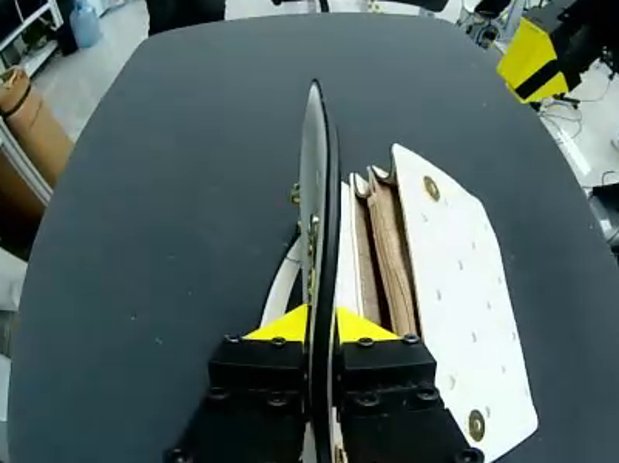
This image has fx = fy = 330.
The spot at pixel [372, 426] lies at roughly 6.6cm from the camera.
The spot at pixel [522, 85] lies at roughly 15.1cm from the camera.
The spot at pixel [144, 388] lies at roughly 22.8cm from the camera.
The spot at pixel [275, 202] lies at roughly 32.1cm from the camera.
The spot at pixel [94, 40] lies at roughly 249.6cm from the camera.
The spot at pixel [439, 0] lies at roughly 83.2cm from the camera.
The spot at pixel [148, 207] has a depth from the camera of 32.3cm.
